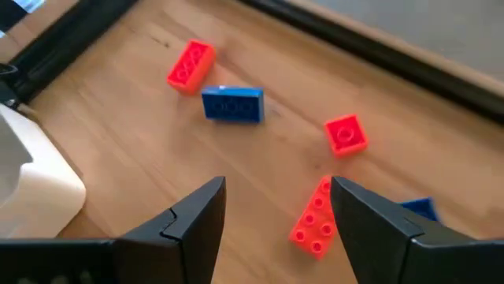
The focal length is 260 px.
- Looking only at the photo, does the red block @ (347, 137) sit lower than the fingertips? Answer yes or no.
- no
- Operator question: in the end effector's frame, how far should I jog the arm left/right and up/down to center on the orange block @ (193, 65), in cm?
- left by 8.7 centimetres; up by 3.4 centimetres
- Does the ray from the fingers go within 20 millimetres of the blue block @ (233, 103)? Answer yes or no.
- no
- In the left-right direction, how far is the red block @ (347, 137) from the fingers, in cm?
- right by 7.4 centimetres
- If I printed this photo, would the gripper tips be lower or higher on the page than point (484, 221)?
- higher
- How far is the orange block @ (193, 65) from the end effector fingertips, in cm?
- 24.3 centimetres
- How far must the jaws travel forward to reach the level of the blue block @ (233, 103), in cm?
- 17.4 centimetres
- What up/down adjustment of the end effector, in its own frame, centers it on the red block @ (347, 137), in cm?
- down by 2.3 centimetres
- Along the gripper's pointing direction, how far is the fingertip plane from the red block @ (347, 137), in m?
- 0.129 metres
